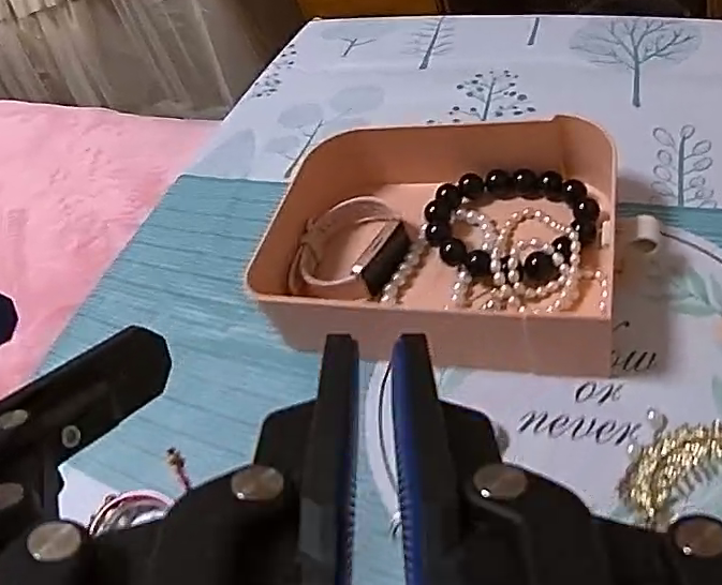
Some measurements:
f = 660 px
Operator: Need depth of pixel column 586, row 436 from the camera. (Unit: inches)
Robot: Roughly 10.6 inches from the viewpoint.
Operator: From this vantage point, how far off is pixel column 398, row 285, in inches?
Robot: The camera is 13.6 inches from pixel column 398, row 285.
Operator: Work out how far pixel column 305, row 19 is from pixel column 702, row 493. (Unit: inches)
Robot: It comes to 55.5 inches.
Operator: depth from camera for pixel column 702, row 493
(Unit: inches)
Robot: 9.2 inches from the camera.
